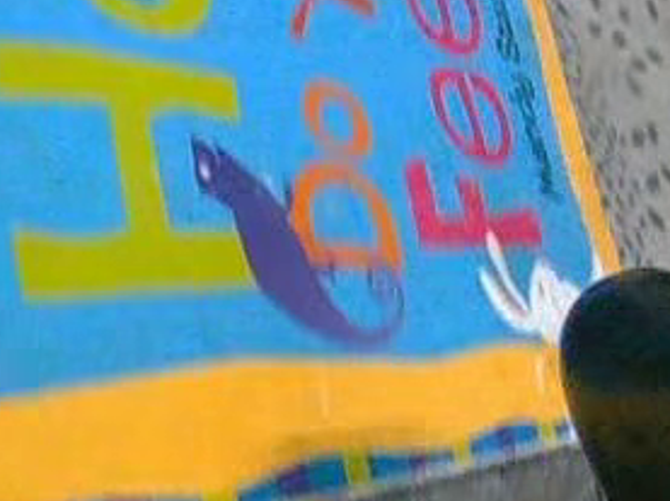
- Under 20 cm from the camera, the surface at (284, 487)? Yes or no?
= Yes.
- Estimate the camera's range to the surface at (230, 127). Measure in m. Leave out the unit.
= 0.160
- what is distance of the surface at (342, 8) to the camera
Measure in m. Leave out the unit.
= 0.192
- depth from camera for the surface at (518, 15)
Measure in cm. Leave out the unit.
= 24.5
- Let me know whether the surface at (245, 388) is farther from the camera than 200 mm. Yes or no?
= No.
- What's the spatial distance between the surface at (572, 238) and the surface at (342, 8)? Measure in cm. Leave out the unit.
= 8.1
